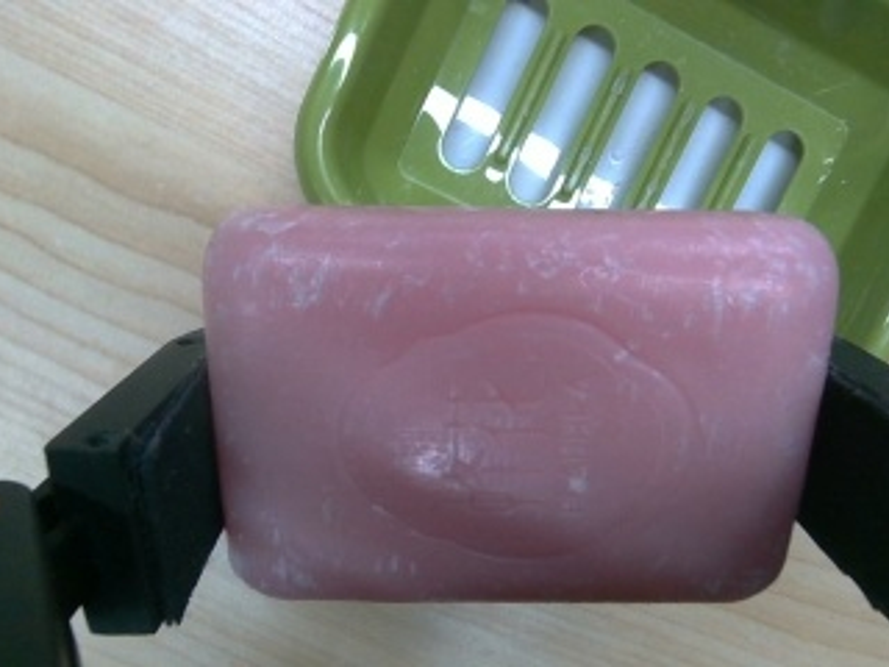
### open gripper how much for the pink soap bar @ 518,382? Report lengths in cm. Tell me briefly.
The pink soap bar @ 518,382 is roughly 4.6 centimetres across.

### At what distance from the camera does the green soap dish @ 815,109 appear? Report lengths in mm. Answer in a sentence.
Measured from the camera, the green soap dish @ 815,109 is 142 millimetres away.

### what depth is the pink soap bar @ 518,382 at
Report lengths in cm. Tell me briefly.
The pink soap bar @ 518,382 sits 6.7 centimetres from the camera.

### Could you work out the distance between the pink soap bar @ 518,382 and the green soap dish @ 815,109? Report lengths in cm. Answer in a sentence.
In the real scene, the pink soap bar @ 518,382 and the green soap dish @ 815,109 are separated by 12.3 centimetres, point to point.

